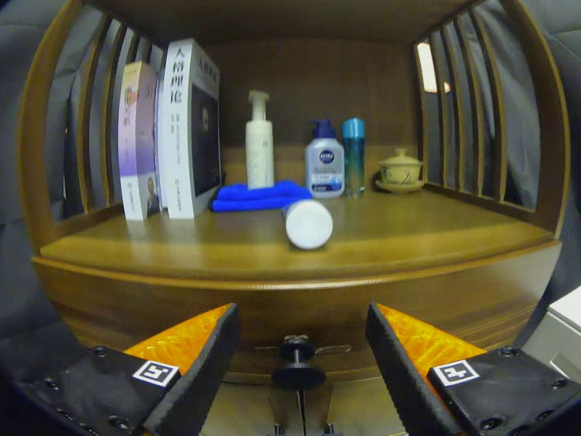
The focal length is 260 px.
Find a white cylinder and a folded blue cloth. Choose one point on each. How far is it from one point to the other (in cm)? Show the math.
White cylinder: at (308, 223), depth ≈ 19.6 cm
Folded blue cloth: at (257, 196), depth ≈ 34.0 cm
Gap in the image plane ≈ 7.2 cm
Depth gap = 34.0 − 19.6 = 14.4 cm
Distance = √(gap in the image plane² + depth gap²) = √(7.2² + 14.4²) = 16.1 cm
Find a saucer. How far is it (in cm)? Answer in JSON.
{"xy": [401, 188], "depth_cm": 41.5}
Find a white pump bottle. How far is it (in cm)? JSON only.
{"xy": [258, 143], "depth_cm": 38.6}
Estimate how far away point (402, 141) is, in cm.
49.2
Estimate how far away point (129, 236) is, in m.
0.229
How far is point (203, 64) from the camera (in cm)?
31.3
